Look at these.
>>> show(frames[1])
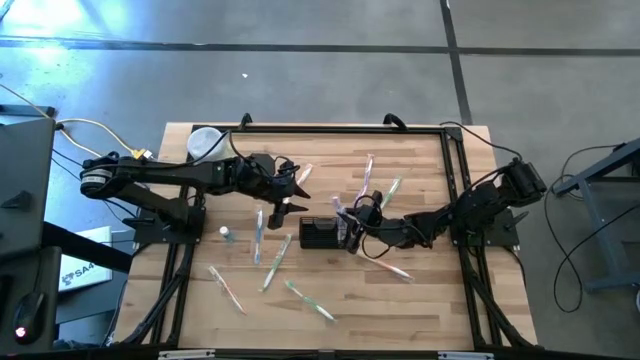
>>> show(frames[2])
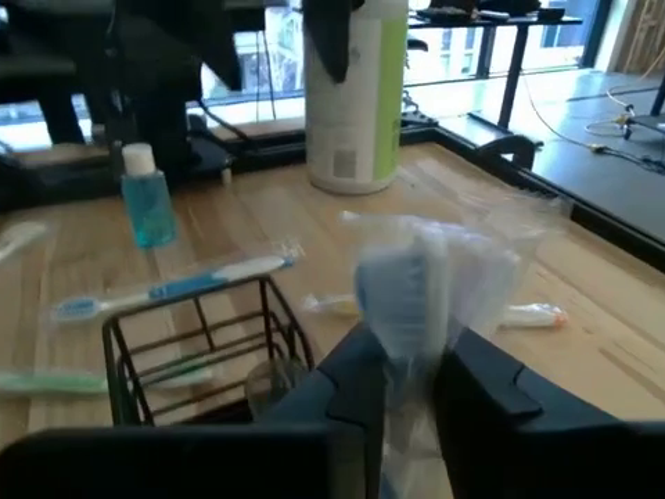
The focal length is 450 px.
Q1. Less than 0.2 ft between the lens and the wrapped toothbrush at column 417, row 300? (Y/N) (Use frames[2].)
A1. N.

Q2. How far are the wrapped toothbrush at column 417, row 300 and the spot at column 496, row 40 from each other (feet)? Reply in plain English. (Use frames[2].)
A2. The wrapped toothbrush at column 417, row 300 and the spot at column 496, row 40 sit about 13.6 ft from each other.

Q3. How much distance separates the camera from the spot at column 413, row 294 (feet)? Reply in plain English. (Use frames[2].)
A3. From the lens, the spot at column 413, row 294 is about 0.3 ft away.

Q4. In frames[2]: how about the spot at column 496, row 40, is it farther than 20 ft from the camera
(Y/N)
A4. N.

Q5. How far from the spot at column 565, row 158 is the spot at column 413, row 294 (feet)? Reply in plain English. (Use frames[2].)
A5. As the crow flies, the spot at column 413, row 294 to the spot at column 565, row 158 is 10.1 ft.

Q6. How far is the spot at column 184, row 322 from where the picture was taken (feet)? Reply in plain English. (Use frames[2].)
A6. The spot at column 184, row 322 appears at a camera distance of 1.1 ft.

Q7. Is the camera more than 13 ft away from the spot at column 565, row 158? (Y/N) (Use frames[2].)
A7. N.

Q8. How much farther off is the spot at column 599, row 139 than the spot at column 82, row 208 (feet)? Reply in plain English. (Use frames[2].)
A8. The spot at column 599, row 139 is more remote from the camera than the spot at column 82, row 208 by 8.2 ft.

